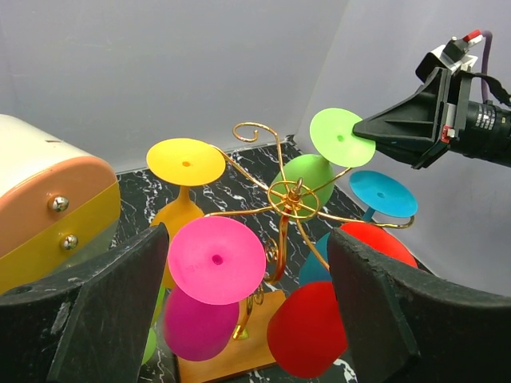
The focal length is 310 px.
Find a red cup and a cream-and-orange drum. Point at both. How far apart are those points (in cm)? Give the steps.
Red cup: at (373, 235), depth ~ 27.7 cm
Cream-and-orange drum: at (59, 191), depth ~ 39.2 cm
Offset in the image plane ~ 35.3 cm
Depth offset = 39.2 - 27.7 = 11.5 cm
Straight-line distance = sqrt(offset in the image plane**2 + depth offset**2) = sqrt(35.3**2 + 11.5**2) = 37.1 cm
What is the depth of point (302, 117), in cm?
107.2
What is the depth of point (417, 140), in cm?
31.8
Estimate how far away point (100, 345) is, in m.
0.085
